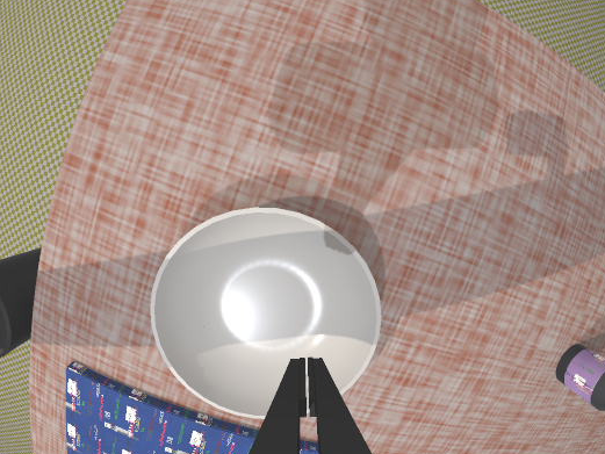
Prompt: I want to know how far the bowl seen at 263,307 is from the book seen at 152,438. (Unit: centimeters)
Response: Roughly 16.5cm.

Prompt: Distance of the point at 62,43 from the lens in centimeters?
Response: Roughly 85.5cm.

Prompt: Let me know the depth of the bottle seen at 598,381. (Unit: centimeters)
Response: Roughly 21.6cm.

Prompt: How far off is the book seen at 152,438 from whoever took this picture in centimeters?
Response: Roughly 24.9cm.

Prompt: Depth to the bowl seen at 263,307, please. (Unit: centimeters)
Response: Roughly 24.6cm.

Prompt: Say the depth of the point at 490,49. (Unit: centimeters)
Response: Roughly 23.4cm.

Prompt: Give me the depth of the point at 587,274. (Unit: centimeters)
Response: Roughly 26.5cm.

